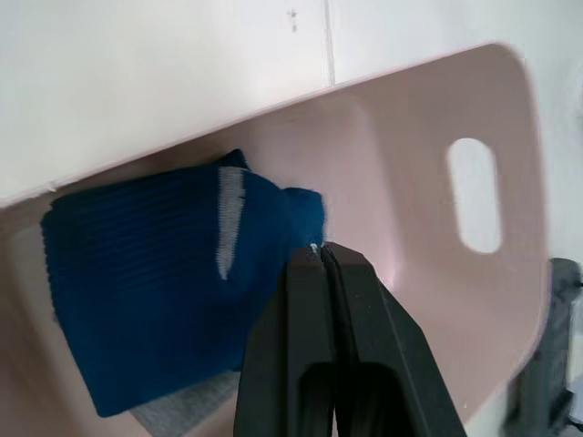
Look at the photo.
Report the depth difference of point (x=536, y=248) with respect to point (x=111, y=381).
=> approximately 5.4 centimetres
Report the depth difference of point (x=360, y=105) with respect to point (x=150, y=240).
=> approximately 7.8 centimetres
Report the depth difference of point (x=111, y=100) with respect to the folded navy socks @ (x=164, y=291).
=> approximately 2.3 centimetres
Report the depth difference of point (x=521, y=279) with respect to point (x=123, y=81).
=> approximately 4.0 centimetres
For the log: distance between point (x=360, y=105) and the folded navy socks @ (x=164, y=291)?
=> approximately 14.9 centimetres
If I drew a straight line from point (x=521, y=279) to point (x=111, y=100), how long would it be?
=> approximately 22.8 centimetres
